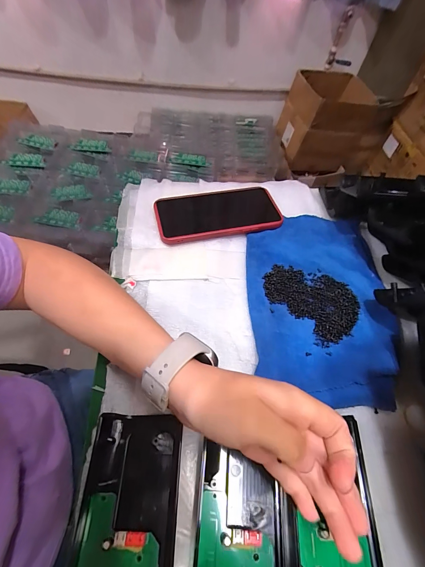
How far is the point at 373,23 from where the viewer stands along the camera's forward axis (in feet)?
3.593

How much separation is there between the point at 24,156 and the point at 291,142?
3.820ft

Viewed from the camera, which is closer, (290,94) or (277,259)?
(277,259)

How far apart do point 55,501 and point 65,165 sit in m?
0.809

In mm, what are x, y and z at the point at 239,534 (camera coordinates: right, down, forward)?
(20, 182, 202)

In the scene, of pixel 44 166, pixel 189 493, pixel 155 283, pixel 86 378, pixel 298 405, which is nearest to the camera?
pixel 298 405

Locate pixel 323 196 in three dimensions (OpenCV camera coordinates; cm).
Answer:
(17.5, -13.7, 44.1)

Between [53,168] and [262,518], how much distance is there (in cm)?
93.3

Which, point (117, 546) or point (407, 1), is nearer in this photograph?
point (117, 546)

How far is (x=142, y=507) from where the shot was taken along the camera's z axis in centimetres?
21.3

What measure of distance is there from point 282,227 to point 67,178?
0.698m

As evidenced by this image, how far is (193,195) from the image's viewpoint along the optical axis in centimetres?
39.0

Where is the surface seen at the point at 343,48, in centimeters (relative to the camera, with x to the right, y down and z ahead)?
(56.2, -100.3, 119.4)

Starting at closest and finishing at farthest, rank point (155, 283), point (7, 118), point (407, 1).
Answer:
1. point (155, 283)
2. point (407, 1)
3. point (7, 118)

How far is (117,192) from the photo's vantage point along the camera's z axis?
79.1 centimetres

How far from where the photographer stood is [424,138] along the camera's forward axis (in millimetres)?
1240

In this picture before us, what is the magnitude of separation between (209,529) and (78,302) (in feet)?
0.679

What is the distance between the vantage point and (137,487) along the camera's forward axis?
21.8 centimetres

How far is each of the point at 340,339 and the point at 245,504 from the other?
0.583ft

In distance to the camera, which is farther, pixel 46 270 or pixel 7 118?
pixel 7 118

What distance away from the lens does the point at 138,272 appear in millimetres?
329

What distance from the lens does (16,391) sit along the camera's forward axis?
14.60 inches

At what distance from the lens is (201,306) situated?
1.023ft
